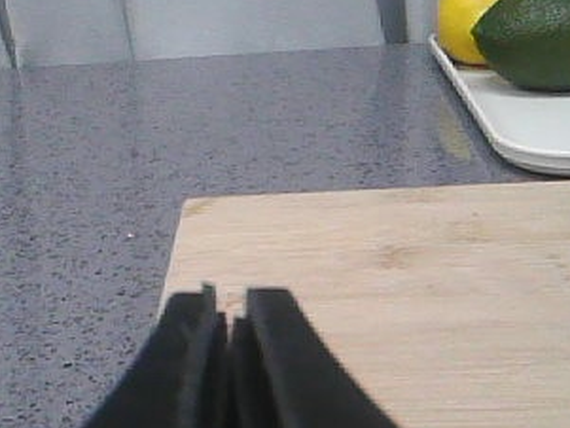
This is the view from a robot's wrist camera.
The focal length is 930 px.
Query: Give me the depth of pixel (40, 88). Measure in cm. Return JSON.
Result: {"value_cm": 60.3}
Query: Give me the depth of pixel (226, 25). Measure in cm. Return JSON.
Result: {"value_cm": 65.2}
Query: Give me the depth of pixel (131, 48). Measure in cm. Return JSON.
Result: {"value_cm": 65.5}
